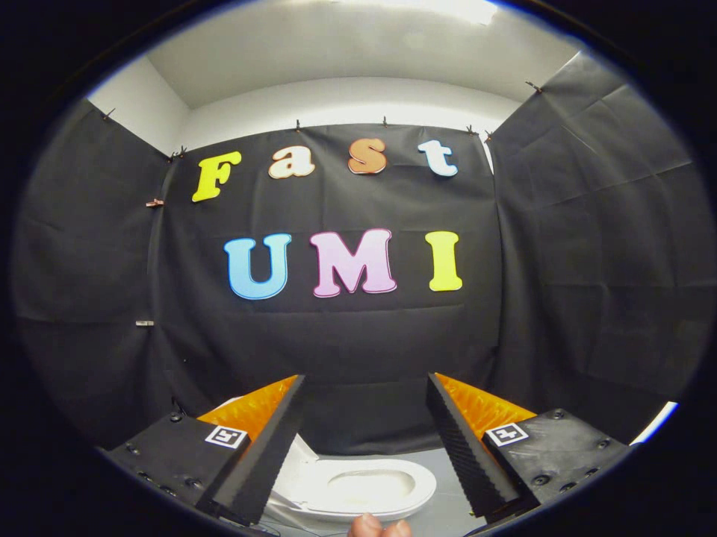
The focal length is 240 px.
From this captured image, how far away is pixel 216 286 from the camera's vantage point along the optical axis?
40.68 inches

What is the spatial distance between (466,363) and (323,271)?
0.848m

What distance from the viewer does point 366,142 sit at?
3.989 feet

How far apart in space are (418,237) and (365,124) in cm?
88.8

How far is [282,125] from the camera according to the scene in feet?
4.126

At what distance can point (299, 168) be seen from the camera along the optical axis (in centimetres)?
117.9

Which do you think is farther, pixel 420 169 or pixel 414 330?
pixel 420 169

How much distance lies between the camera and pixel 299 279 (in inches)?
41.40

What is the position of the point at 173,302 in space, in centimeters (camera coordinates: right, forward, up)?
(-98.5, 101.6, -19.1)

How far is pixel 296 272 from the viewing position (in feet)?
3.471

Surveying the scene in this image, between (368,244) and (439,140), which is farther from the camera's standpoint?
(439,140)

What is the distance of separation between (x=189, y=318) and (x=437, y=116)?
2.031 m

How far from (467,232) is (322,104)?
135.5 cm

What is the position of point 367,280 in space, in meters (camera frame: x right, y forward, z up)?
(0.040, 1.061, -0.057)

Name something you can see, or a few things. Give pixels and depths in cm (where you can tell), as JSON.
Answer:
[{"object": "small white toilet", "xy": [363, 488]}, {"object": "black cloth wall", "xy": [348, 344], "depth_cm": 99.9}, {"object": "lid", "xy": [305, 453]}]

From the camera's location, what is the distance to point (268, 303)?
1023 mm

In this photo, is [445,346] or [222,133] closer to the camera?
[445,346]

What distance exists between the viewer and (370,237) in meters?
1.104
